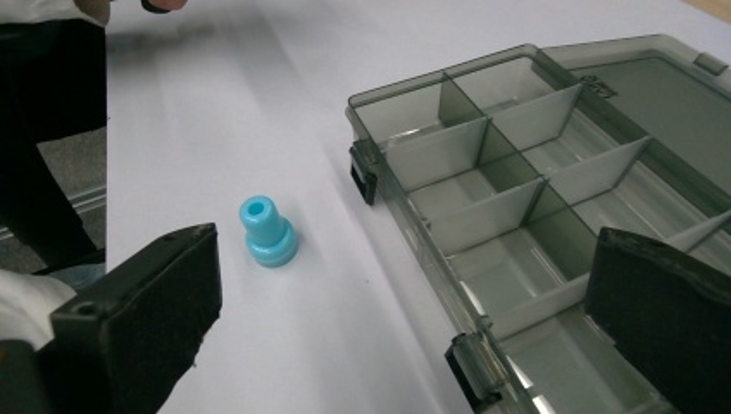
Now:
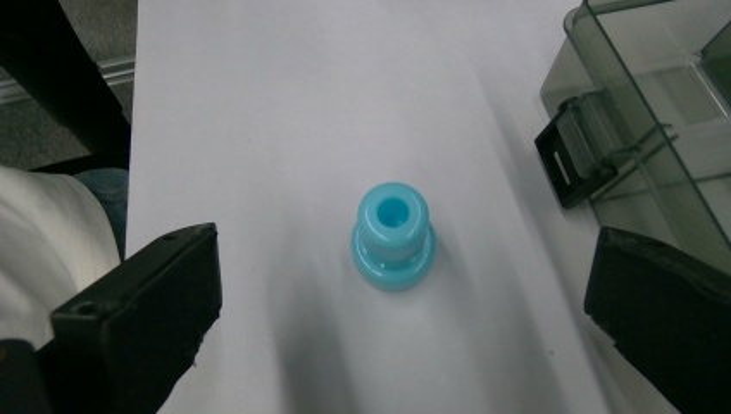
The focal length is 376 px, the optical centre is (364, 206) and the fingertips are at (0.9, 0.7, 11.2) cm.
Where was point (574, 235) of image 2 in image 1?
[380, 221]
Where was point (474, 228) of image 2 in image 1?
[322, 226]
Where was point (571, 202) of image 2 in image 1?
[369, 200]
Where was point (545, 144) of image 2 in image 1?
[353, 172]
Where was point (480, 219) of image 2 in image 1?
[325, 220]
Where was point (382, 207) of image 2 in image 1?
[251, 207]
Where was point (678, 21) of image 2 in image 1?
[405, 111]
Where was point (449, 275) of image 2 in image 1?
[308, 252]
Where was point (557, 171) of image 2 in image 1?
[359, 184]
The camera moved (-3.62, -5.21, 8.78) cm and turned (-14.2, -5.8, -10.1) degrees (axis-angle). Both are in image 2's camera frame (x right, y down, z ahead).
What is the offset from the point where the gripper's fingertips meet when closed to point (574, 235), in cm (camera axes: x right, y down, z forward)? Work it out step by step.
Same point in image 1: (380, 221)
Lens distortion: small
Corrected for the turn = (380, 221) rotated by (14.2, 5.8, 10.1) degrees = (425, 133)
Parallax in x = 425 - 574 = -149 px
Pixels from centre = 425 - 364 = 61 px
Depth = (focal length · move right - pixels from centre · move ahead) / parallax = (376 · (-3.62) - 61 · 8.78) / (-149) = (-1361.12 - 535.58) / (-149) = -1896.7 / (-149) = 12.7 cm
Right of the camera = (x - centre x) · depth / focal length = (574 - 364) · 12.7 / 376 = 7.1 cm
Down from the camera = (y - centre y) · depth / focal length = (235 - 206) · 12.7 / 376 = 1.0 cm
Offset = (right, down, depth) - fingertips = (7.1, 1.0, 12.7) - (0.9, 0.7, 11.2) = (6.2, 0.3, 1.5) cm
Between the fingers? no
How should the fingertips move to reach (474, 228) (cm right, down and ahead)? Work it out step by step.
Same point in image 1: (322, 226)
Lens distortion: small
Corrected for the turn = (322, 226) rotated by (14.2, 5.8, 10.1) degrees = (365, 128)
Parallax in x = 365 - 474 = -109 px
Pixels from centre = 365 - 364 = 1 px
Depth = (focal length · move right - pixels from centre · move ahead) / parallax = (376 · (-3.62) - 1 · 8.78) / (-109) = (-1361.12 - 8.78) / (-109) = -1369.9 / (-109) = 12.6 cm
Right of the camera = (x - centre x) · depth / focal length = (474 - 364) · 12.6 / 376 = 3.7 cm
Down from the camera = (y - centre y) · depth / focal length = (228 - 206) · 12.6 / 376 = 0.7 cm
Offset = (right, down, depth) - fingertips = (3.7, 0.7, 12.6) - (0.9, 0.7, 11.2) = (2.8, 0.0, 1.4) cm
Between the fingers? maybe
